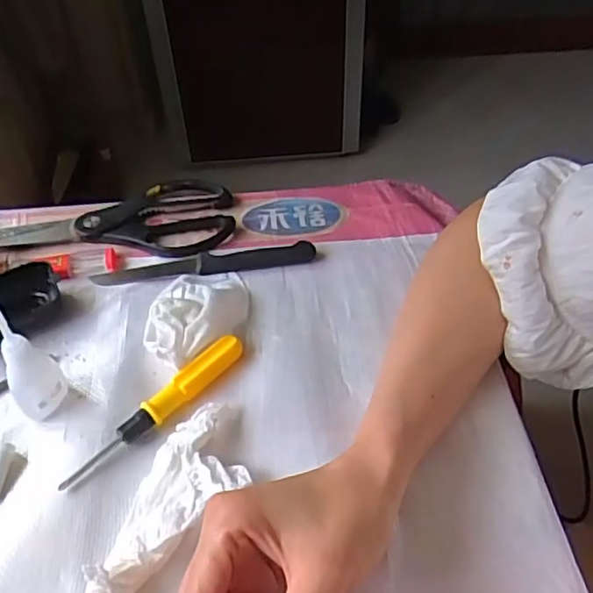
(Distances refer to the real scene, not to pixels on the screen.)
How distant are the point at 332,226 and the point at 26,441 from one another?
294mm

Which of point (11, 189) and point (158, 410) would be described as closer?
point (158, 410)

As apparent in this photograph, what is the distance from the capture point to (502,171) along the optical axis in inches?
106.71

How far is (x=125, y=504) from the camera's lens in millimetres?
365

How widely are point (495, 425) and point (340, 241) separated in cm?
20.9

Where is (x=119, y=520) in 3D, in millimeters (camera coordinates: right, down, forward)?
(-102, 130, 360)

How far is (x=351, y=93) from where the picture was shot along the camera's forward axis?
2.671 metres

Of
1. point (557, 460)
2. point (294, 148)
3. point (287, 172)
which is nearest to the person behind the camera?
point (557, 460)

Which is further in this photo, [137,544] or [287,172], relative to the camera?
[287,172]

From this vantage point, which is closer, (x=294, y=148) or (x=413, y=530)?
(x=413, y=530)

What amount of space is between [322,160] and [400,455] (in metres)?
1.790

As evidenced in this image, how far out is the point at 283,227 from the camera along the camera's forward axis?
54.6cm

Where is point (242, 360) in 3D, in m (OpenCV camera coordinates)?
(-0.038, 0.045, 0.441)

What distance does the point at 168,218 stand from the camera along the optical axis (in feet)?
1.791

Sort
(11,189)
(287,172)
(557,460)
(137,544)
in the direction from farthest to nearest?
1. (287,172)
2. (11,189)
3. (557,460)
4. (137,544)

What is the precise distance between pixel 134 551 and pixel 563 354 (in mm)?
288

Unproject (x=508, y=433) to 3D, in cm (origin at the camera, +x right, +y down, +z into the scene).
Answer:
(13.4, 8.7, 39.4)

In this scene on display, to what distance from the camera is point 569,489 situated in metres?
0.743

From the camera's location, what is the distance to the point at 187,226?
0.537 m

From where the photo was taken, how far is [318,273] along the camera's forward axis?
0.504 m

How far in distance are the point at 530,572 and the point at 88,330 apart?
1.090 ft

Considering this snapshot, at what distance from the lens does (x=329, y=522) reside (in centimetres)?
28.8

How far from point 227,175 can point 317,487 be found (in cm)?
172.9
